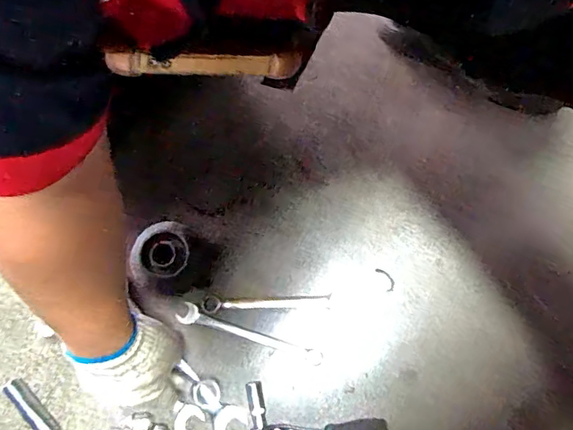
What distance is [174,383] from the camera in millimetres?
539

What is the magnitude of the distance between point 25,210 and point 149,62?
13.1 centimetres

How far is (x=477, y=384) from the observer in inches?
23.47

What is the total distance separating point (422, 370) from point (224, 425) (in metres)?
0.240

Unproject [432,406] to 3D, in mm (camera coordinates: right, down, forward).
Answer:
(171, 225, 588)

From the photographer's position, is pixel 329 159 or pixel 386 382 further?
pixel 329 159

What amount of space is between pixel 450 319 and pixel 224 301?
274mm

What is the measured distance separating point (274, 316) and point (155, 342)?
170 mm

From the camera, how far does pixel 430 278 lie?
613mm

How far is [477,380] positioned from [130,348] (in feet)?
1.325

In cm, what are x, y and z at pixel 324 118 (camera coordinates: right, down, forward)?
(5.0, -12.8, 66.4)

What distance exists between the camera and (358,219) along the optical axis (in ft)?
2.065

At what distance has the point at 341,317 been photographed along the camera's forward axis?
601mm

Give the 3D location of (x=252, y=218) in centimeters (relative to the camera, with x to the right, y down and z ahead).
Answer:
(-4.3, 0.4, 63.9)

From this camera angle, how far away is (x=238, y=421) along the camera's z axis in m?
0.570

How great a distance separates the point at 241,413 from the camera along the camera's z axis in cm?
57.1

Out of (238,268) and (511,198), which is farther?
(511,198)

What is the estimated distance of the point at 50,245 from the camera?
0.970 ft

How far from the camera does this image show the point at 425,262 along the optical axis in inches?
24.25

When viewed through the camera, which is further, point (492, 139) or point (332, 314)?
point (492, 139)

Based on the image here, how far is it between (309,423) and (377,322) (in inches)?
5.52
